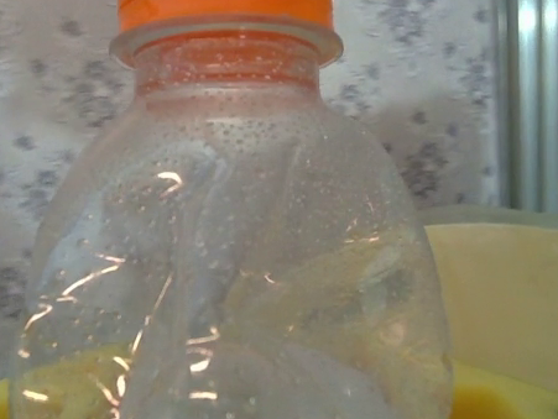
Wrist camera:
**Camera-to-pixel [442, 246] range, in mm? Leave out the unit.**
316

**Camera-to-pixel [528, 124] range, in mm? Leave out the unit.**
383

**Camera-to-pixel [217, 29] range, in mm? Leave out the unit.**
84

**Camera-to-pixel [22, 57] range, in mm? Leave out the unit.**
301

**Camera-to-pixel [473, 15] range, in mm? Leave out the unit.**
363

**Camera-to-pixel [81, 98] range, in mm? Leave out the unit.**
320

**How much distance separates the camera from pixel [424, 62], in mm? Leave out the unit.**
369

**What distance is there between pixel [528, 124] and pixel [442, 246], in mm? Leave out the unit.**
143

